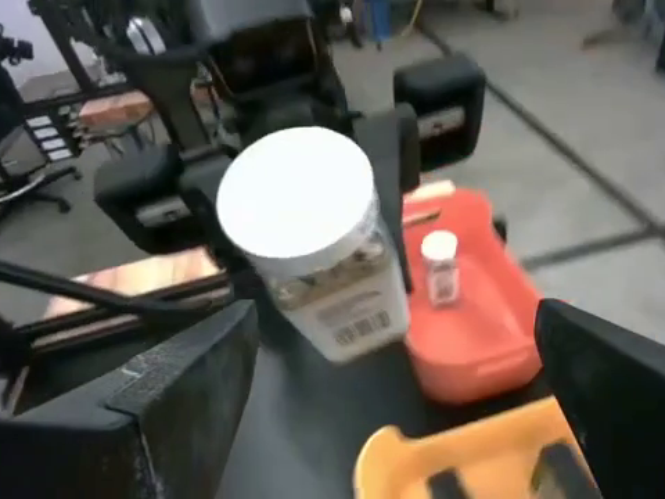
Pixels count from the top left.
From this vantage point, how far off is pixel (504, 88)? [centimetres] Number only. 309.9
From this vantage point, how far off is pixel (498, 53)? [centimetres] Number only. 361.2
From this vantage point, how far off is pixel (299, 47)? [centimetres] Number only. 19.3
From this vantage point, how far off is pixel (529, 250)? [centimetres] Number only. 186.6
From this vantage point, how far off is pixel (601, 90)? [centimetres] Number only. 284.5
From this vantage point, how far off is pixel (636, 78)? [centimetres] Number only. 288.3
